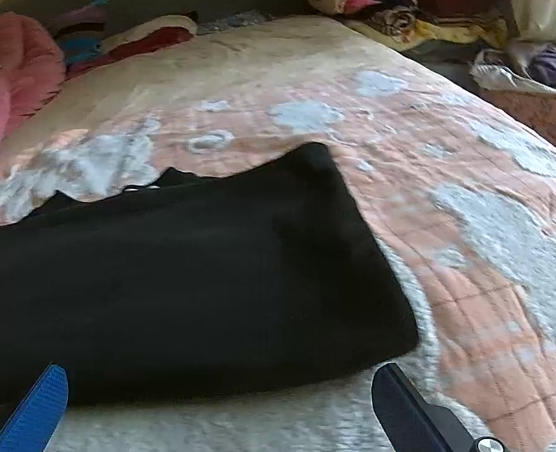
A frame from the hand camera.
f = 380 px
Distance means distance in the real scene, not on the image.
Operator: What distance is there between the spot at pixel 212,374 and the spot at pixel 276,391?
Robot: 1.3 inches
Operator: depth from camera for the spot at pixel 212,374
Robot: 6.9 inches
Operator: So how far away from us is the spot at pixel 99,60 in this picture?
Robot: 59.4 inches
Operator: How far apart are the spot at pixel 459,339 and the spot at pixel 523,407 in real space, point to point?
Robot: 2.2 inches
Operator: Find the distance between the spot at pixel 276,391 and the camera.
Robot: 7.1 inches
